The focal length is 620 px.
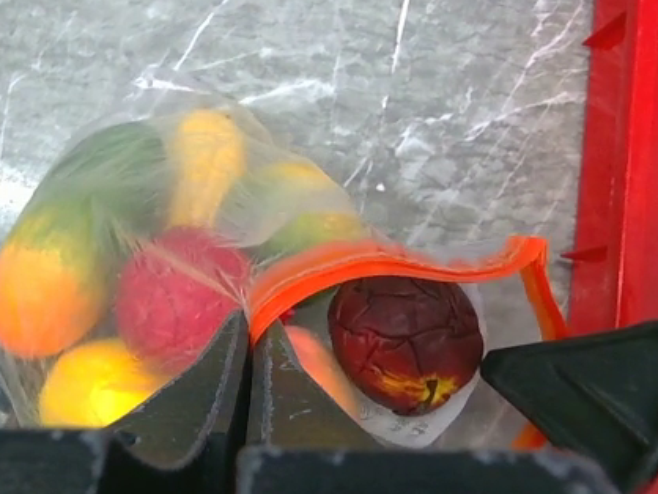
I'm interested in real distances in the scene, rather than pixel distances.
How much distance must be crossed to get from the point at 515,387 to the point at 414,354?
0.046 m

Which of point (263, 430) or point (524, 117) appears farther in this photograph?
point (524, 117)

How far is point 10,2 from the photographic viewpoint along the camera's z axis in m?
0.363

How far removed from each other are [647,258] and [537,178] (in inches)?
3.47

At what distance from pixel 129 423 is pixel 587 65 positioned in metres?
0.429

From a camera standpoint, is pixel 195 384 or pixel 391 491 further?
pixel 195 384

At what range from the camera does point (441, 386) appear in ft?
0.805

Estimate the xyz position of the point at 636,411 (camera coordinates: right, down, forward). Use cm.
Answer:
(10.7, 5.8, 22.1)

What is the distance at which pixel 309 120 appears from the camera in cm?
38.8

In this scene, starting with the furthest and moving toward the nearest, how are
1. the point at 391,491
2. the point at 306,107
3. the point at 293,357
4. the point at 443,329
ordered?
1. the point at 306,107
2. the point at 443,329
3. the point at 293,357
4. the point at 391,491

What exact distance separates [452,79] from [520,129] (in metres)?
0.055

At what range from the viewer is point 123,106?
0.367 meters

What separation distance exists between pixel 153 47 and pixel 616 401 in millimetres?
314

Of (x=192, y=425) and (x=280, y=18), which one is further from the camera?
(x=280, y=18)

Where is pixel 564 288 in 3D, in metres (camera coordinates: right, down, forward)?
(0.149, 0.027, 0.403)

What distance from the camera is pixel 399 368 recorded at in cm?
24.1

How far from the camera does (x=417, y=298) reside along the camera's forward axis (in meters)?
0.246

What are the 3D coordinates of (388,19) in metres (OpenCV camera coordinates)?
(0.038, -0.148, 0.407)

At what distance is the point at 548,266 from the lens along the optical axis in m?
0.404

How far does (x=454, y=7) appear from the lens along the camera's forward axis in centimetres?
41.8

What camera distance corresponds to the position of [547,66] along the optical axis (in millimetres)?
424

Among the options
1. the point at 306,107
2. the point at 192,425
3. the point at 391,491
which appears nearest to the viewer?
the point at 391,491

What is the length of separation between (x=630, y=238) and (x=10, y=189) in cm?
34.5
